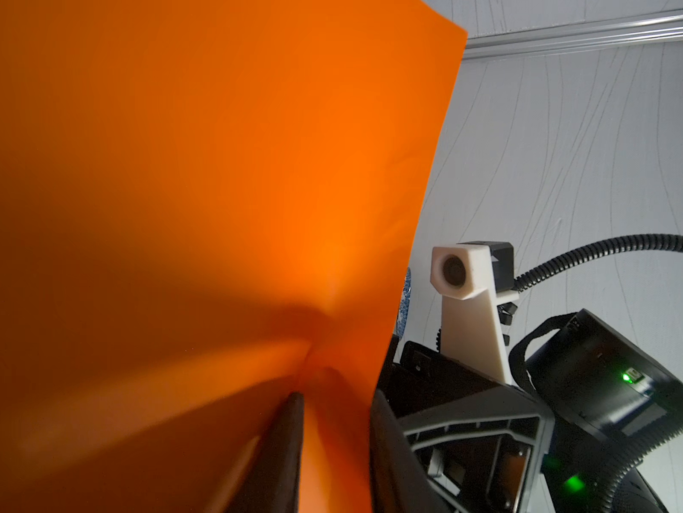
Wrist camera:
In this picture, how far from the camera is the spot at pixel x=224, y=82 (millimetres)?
~56 mm

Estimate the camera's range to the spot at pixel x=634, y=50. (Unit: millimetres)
~518 mm

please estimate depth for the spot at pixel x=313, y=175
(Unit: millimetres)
~73 mm

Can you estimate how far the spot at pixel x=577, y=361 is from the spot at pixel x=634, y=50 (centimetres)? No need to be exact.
~64 cm

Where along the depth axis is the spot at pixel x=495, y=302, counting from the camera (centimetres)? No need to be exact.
~18 cm

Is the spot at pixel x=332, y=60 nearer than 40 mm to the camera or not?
No

